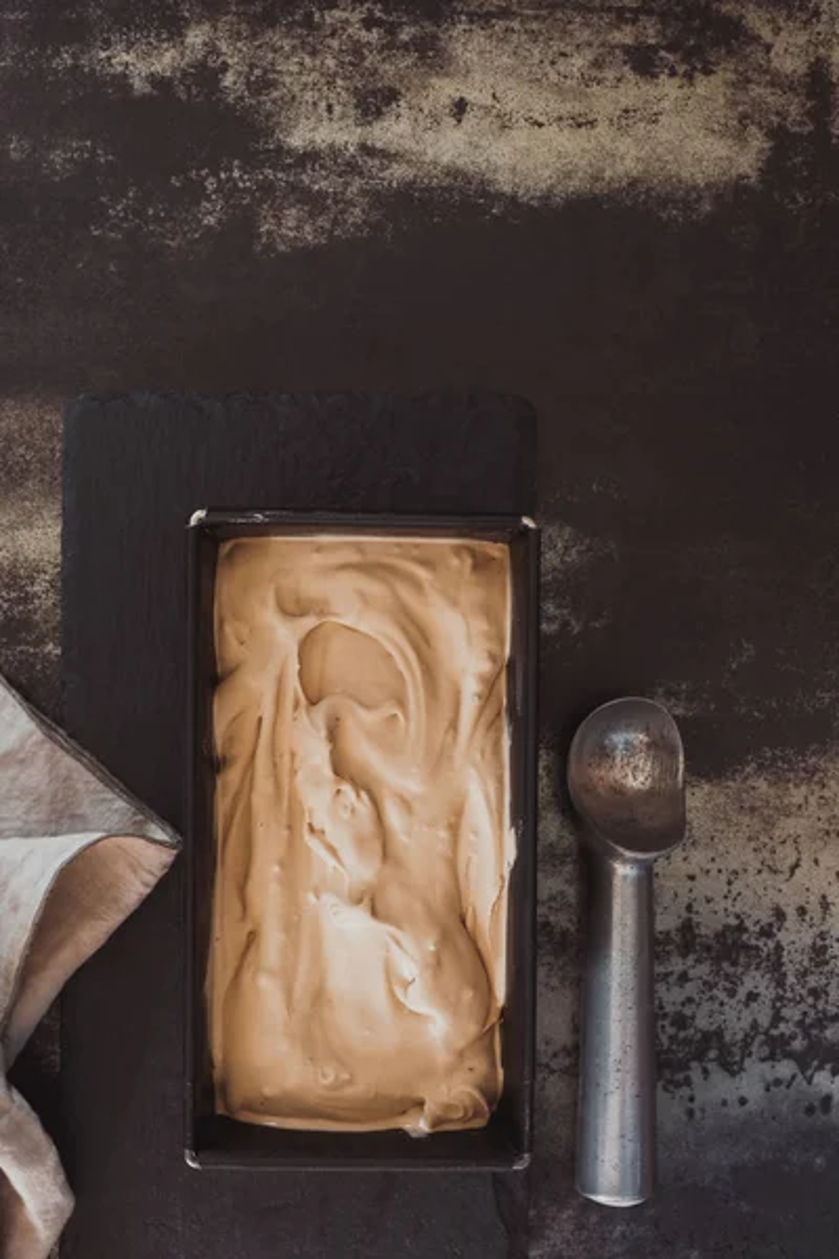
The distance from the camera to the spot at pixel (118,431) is 68 cm.
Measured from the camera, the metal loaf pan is 59 cm away.
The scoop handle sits 65 cm from the camera.
